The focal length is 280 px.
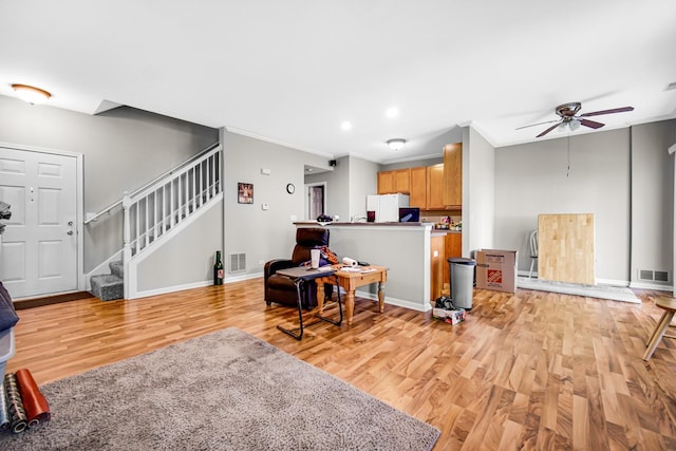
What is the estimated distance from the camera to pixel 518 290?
15.3ft

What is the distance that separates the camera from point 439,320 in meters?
3.18

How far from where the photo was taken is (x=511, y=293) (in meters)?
4.50

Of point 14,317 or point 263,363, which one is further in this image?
point 263,363

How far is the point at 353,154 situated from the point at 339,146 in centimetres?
76

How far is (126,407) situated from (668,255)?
7.26 metres

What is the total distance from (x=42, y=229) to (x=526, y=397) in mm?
6087

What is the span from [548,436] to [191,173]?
593cm

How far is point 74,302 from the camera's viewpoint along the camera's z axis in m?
3.82

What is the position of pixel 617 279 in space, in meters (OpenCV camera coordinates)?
(4.99, 0.96, 5.03)

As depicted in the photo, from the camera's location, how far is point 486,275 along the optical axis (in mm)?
4781

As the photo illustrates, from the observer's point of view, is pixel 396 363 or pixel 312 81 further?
pixel 312 81

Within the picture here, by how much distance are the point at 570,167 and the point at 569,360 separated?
459 centimetres

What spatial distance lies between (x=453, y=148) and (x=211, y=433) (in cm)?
518

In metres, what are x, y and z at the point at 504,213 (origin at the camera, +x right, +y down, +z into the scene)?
(3.57, -0.25, 6.04)

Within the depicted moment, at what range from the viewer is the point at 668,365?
2.19 meters

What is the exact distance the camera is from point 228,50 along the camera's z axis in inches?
107

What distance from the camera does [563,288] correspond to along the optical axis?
4.62m

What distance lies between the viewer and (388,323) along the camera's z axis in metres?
3.07

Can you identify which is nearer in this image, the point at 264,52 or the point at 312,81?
the point at 264,52

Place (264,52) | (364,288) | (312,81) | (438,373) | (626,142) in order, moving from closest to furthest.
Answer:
(438,373)
(264,52)
(312,81)
(364,288)
(626,142)

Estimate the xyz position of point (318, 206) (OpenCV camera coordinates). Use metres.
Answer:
(-0.57, -0.56, 8.27)

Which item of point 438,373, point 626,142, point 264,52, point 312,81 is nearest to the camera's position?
point 438,373
